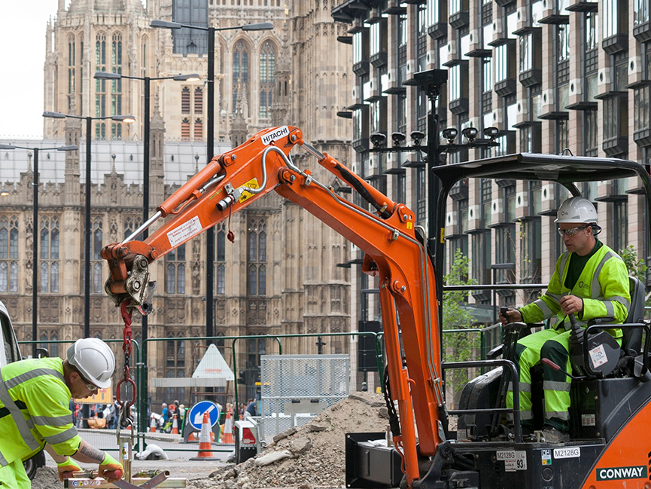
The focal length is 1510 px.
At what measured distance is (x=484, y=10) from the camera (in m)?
57.1

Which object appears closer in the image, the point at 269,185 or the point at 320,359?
the point at 269,185

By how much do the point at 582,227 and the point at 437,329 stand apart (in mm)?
1145

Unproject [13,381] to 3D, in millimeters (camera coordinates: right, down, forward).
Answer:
(-1759, 773, 8507)

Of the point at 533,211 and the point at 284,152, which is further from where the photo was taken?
the point at 533,211

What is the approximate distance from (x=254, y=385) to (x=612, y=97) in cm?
2136

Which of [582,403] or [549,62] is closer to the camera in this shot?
[582,403]

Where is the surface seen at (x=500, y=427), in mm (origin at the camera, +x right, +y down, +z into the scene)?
(1065, 1116, 9164)

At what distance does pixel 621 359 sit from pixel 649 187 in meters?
1.17

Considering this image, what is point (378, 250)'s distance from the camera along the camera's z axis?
9505 mm

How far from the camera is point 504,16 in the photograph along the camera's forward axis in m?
55.2

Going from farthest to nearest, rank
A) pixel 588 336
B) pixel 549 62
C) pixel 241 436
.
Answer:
pixel 549 62 > pixel 241 436 > pixel 588 336

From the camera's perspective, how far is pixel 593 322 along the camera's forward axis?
8988 millimetres

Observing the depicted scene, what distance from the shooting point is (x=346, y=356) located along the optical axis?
25116 millimetres

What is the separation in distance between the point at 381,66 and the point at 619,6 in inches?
919

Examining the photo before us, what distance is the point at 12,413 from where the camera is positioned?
335 inches

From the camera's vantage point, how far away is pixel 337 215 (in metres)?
9.50

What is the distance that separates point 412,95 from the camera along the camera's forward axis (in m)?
65.0

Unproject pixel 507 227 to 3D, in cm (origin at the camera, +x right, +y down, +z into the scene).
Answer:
(652, -62, 5383)

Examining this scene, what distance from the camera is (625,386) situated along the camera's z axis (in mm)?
9044

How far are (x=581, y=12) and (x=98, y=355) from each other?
1671 inches

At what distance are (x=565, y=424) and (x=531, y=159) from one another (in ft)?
5.35

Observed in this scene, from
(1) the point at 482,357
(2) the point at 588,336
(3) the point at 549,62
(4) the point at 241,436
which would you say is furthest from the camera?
(3) the point at 549,62
